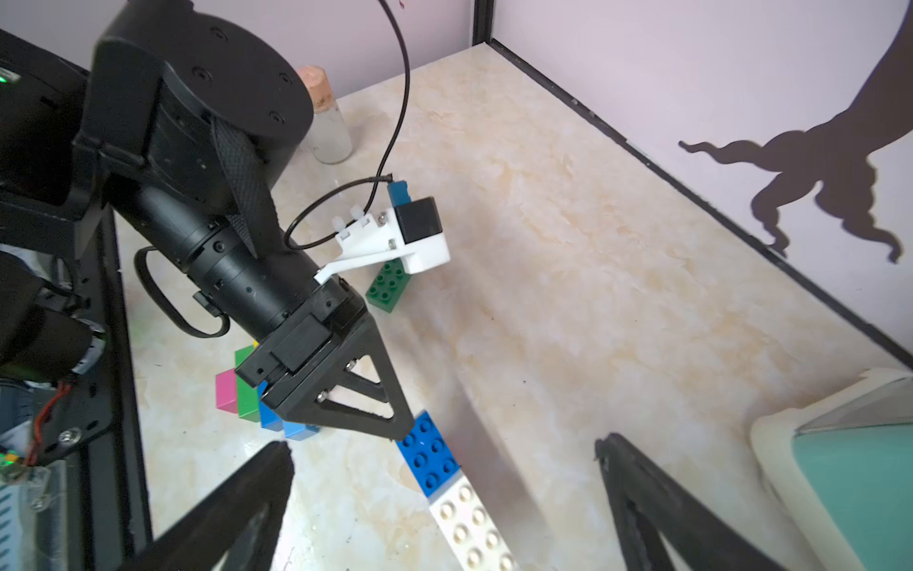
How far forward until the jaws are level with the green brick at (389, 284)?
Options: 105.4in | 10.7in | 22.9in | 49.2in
10.7in
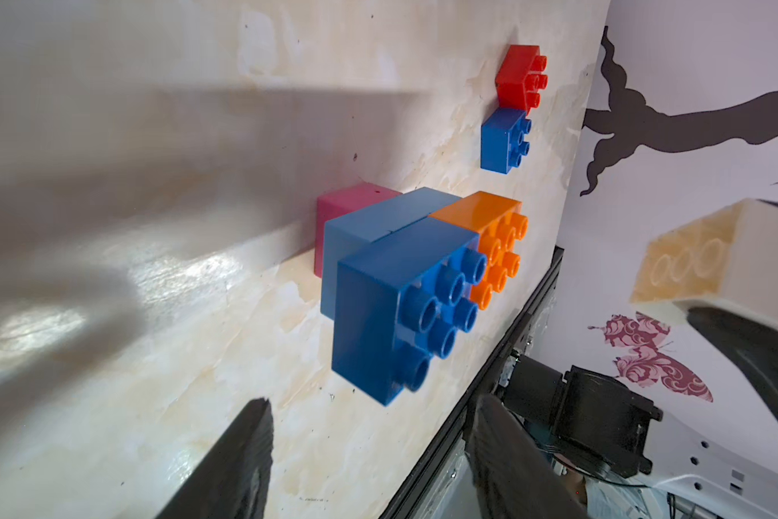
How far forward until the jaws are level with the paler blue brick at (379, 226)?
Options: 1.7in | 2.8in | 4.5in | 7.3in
1.7in
